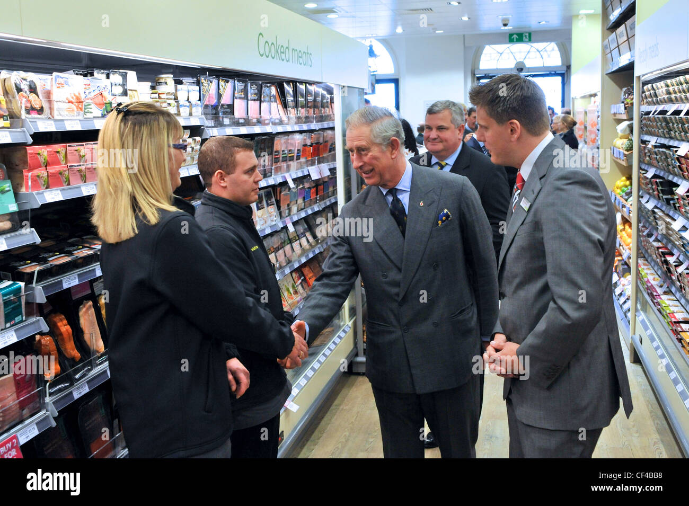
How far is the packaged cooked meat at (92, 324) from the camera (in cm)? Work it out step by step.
Edge pixels: (82, 302), (97, 354)
Actual span ≈ 21.6 cm
Apparent span = √((97 - 82)² + (354 - 302)²) = 54 px
Focal length ≈ 620 px
Distance from the camera = focal length · actual span / apparent span = 620 · 21.6 / 54 = 248.0 cm
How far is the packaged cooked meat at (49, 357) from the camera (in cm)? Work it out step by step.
Edge pixels: (38, 334), (52, 380)
Actual span ≈ 17.5 cm
Apparent span = √((52 - 38)² + (380 - 334)²) = 48 px
Distance from the camera = focal length · actual span / apparent span = 620 · 17.5 / 48 = 226.0 cm
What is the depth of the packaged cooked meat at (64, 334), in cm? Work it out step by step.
Edge pixels: (54, 313), (76, 361)
Actual span ≈ 20.1 cm
Apparent span = √((76 - 54)² + (361 - 313)²) = 53 px
Distance from the camera = focal length · actual span / apparent span = 620 · 20.1 / 53 = 235.1 cm
